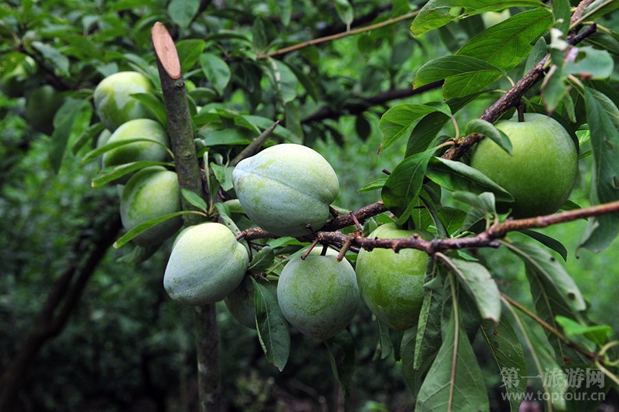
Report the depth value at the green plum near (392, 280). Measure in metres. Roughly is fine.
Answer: 0.37 metres.
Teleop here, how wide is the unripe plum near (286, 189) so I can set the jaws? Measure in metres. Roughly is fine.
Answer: 0.05 metres.
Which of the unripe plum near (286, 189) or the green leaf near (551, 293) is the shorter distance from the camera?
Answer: The green leaf.
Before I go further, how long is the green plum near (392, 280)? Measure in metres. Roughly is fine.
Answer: 0.05 metres.
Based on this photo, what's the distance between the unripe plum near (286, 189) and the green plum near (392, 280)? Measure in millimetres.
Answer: 71 millimetres.
